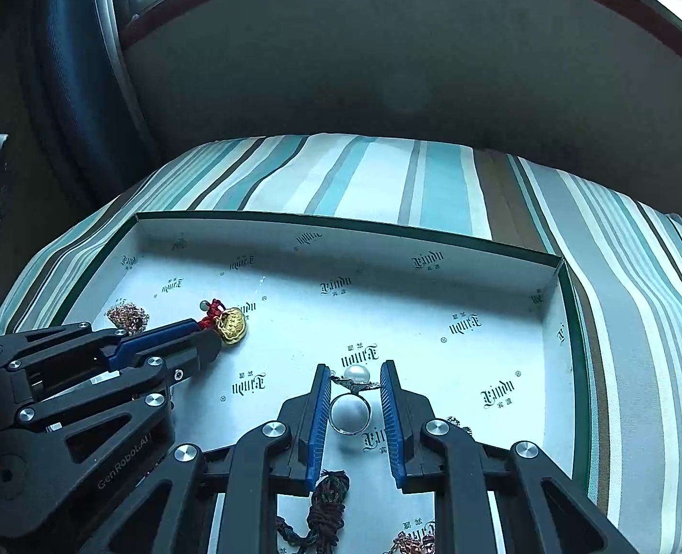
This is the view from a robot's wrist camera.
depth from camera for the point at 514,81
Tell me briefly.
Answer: Depth: 39.3 cm.
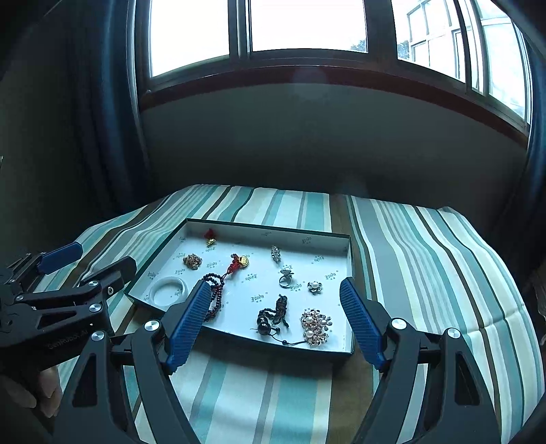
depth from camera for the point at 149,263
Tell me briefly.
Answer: Depth: 31.1 cm.
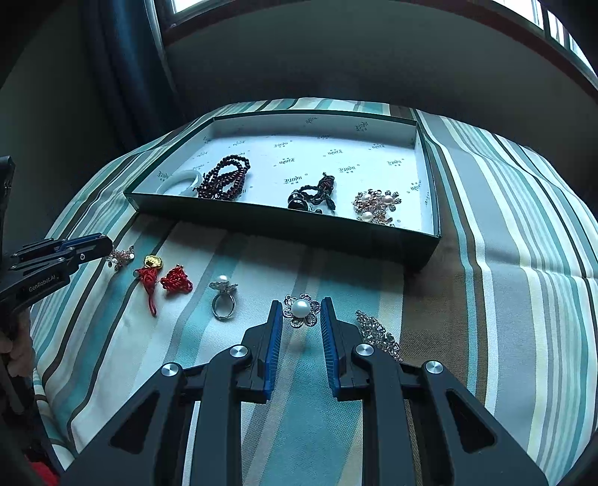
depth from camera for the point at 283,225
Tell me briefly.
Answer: Depth: 16.6 cm.
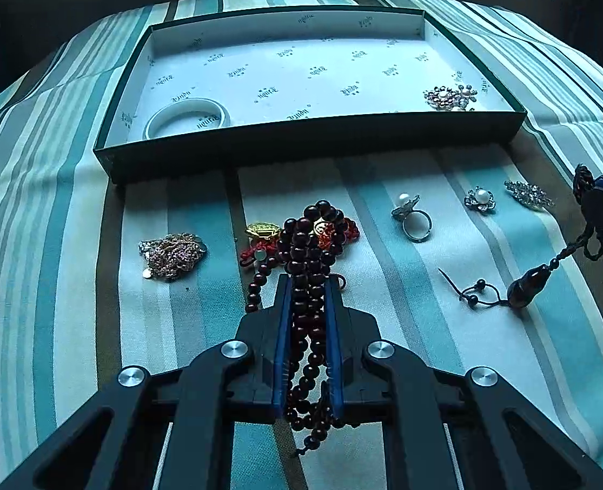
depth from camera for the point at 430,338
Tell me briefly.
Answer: Depth: 16.2 cm.
